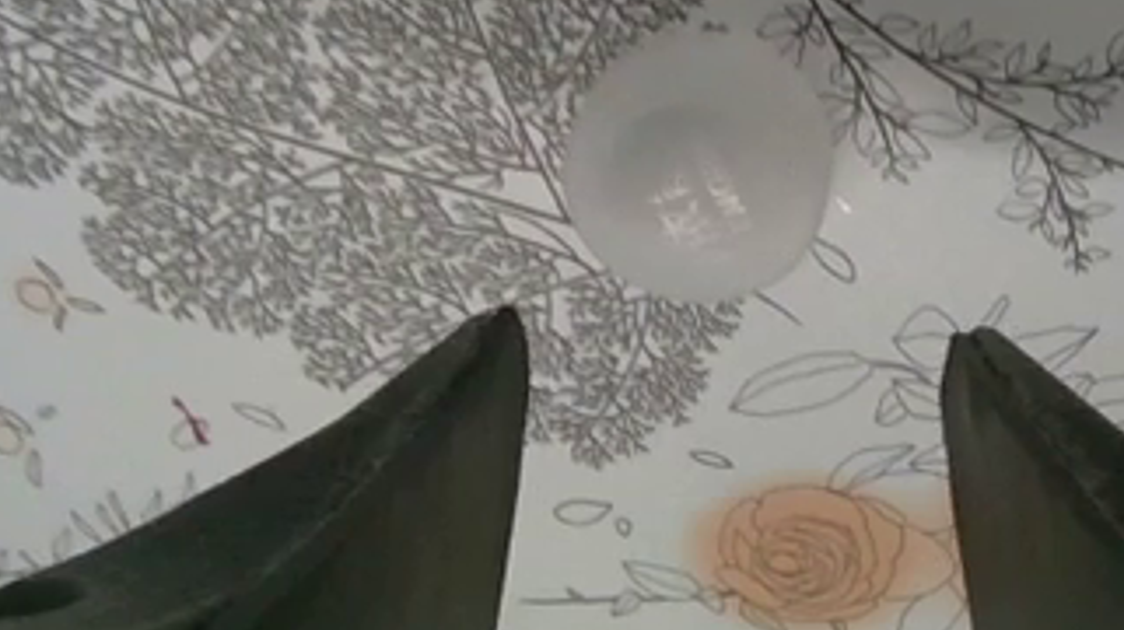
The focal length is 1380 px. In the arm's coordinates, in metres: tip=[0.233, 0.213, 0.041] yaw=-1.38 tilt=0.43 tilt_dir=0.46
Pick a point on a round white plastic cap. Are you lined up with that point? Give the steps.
Round white plastic cap: pixel (695, 173)
Where the gripper would land: (763, 212)
Gap right in the image ≈ -0.009 m
Gap up in the image ≈ 0.006 m
Image right, in the arm's axes = (cos(yaw), sin(yaw)) = (cos(-1.38), sin(-1.38)) = (0.190, -0.982)
Image up, in the arm's axes = (-sin(yaw), cos(yaw)) = (0.982, 0.190)
Move = gap right × image right + gap up × image up = -0.009 × (0.190, -0.982) + 0.006 × (0.982, 0.190) = (0.004, 0.010) m
New position = tip + move = (0.233, 0.213) + (0.004, 0.010) = (0.237, 0.223) m
Distance to move = √(0.004² + 0.010²) = 0.011 m
Lined up (within 0.02 m)? 0.011 < 0.02, so yes
